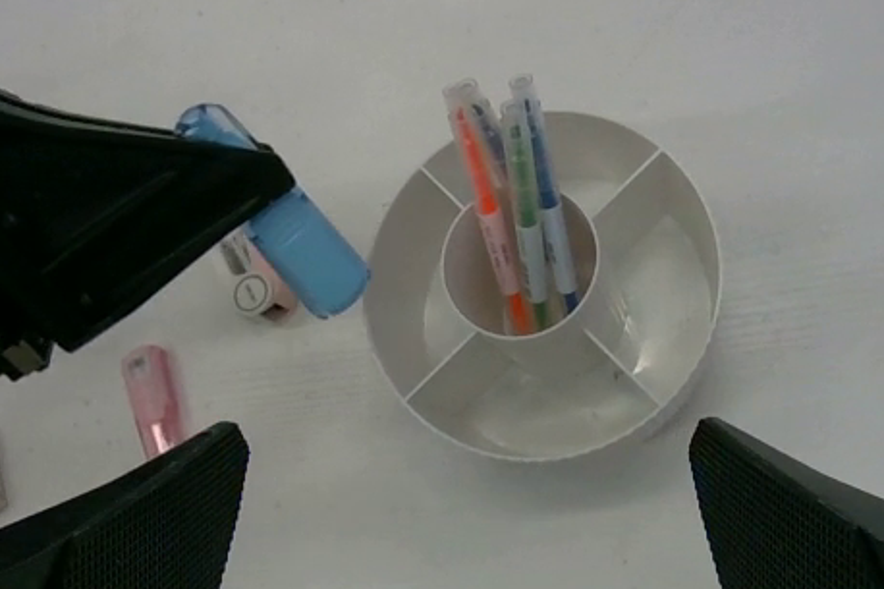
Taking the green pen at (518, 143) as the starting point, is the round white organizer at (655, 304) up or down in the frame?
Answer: down
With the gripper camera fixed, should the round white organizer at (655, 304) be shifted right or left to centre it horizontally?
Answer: left
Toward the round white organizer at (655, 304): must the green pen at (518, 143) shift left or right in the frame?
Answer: right
